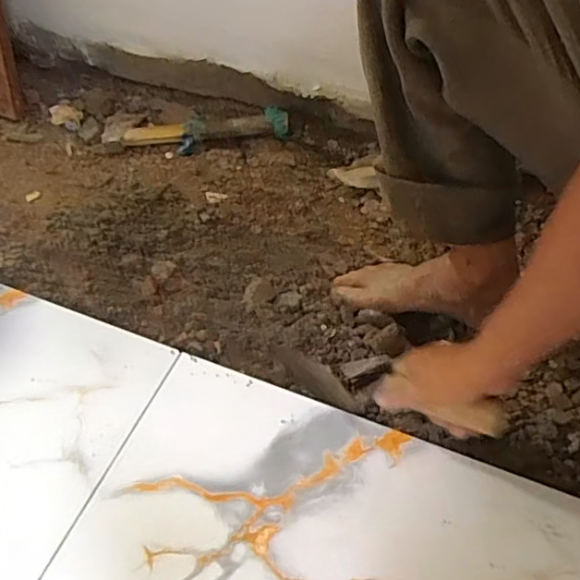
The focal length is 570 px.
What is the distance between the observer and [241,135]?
3.177 feet

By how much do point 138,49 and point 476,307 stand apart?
715mm

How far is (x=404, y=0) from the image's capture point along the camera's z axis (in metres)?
0.425

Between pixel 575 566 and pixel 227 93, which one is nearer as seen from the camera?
pixel 575 566

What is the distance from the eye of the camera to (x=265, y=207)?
874mm

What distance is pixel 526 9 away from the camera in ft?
1.344

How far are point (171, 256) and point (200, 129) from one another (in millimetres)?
283

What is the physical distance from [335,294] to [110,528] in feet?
1.326

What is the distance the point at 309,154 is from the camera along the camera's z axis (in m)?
0.968

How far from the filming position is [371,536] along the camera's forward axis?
1.792 ft

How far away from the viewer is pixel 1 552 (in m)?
0.533

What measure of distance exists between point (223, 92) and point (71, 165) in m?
0.288

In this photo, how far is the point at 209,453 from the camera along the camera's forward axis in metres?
0.604

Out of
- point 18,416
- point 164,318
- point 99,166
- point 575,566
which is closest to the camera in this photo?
point 575,566

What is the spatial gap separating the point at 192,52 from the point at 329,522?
0.755 meters

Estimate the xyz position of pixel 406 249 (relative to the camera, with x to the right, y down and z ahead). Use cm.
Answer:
(17.6, -6.0, 85.3)

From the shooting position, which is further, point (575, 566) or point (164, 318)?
point (164, 318)

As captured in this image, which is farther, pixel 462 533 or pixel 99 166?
pixel 99 166

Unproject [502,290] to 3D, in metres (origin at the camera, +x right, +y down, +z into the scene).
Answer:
(0.251, 0.001, 0.669)

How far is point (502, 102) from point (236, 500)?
436 mm

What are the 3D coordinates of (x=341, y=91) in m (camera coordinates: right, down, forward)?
(0.082, -0.316, 0.905)

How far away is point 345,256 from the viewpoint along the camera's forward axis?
84.0 centimetres

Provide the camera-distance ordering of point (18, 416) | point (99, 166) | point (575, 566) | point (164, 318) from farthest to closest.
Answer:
point (99, 166) → point (164, 318) → point (18, 416) → point (575, 566)
